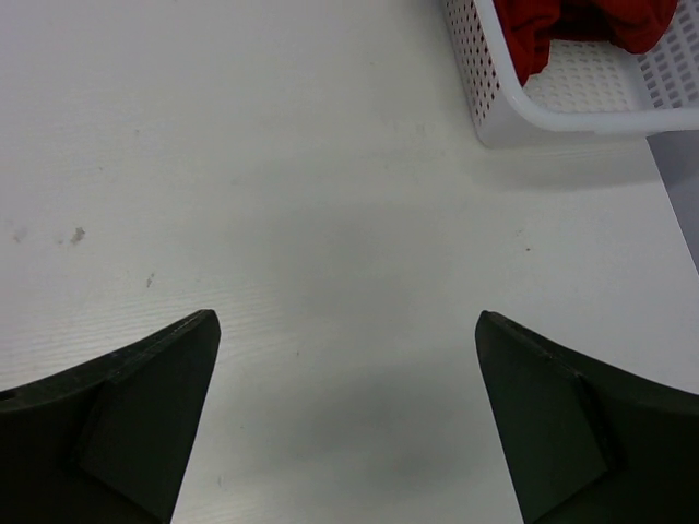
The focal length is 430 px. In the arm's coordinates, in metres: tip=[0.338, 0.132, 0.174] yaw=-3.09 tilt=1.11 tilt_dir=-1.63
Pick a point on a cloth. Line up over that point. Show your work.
Cloth: at (631, 24)
Spot straight below the gripper: (300, 346)
Offset right in the image ~ 0.285 m
Offset up in the image ~ 0.280 m
Image right, in the arm's axes = (cos(yaw), sin(yaw)) = (cos(-3.09), sin(-3.09)) = (-0.999, -0.052)
Image up, in the arm's axes = (-sin(yaw), cos(yaw)) = (0.052, -0.999)
Move = offset right * image right + offset up * image up = 0.285 * (-0.999, -0.052) + 0.280 * (0.052, -0.999) = (-0.270, -0.295) m
New position = tip + move = (0.338, 0.132) + (-0.270, -0.295) = (0.068, -0.163) m
Length of the move = sqrt((-0.270)**2 + (-0.295)**2) = 0.400 m
Lined up to begin with (within 0.02 m)? 0.400 >= 0.02, so no
